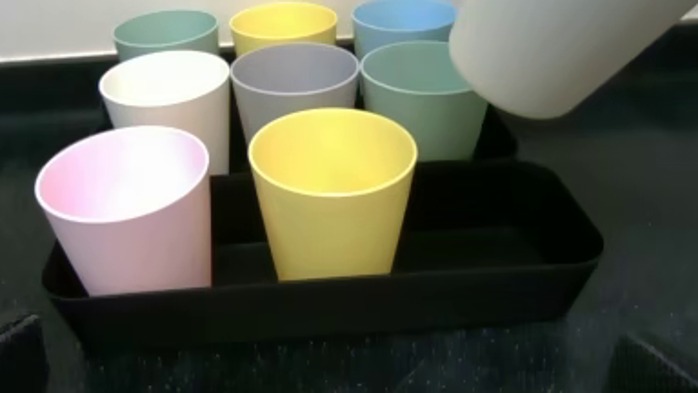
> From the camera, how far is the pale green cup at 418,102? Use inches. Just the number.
12.6
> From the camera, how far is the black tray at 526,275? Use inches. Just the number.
10.6
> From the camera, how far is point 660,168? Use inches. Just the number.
16.5
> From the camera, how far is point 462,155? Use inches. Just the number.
14.2
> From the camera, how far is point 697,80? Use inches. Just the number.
20.9
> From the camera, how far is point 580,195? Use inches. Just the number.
15.4
